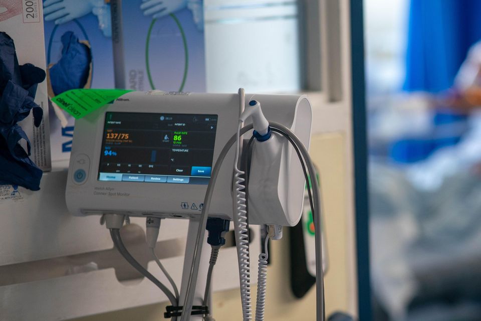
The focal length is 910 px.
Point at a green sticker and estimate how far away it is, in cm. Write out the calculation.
Location: (85, 100)
Opposite edges: (55, 103), (132, 90)
Apparent size = √((132 − 55)² + (103 − 90)²) = 78 px
True size ≈ 8.2 cm
Depth = focal length × true size ÷ apparent size = 910 × 8.2 ÷ 78 = 95.7 cm
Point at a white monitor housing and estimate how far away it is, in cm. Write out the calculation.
Location: (182, 157)
Opposite edges: (71, 159), (308, 145)
Apparent size = √((308 − 71)² + (159 − 145)²) = 237 px
True size ≈ 24.2 cm
Depth = focal length × true size ÷ apparent size = 910 × 24.2 ÷ 237 = 92.9 cm
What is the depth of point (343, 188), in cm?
135.9
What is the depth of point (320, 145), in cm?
131.6
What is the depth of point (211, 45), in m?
1.252
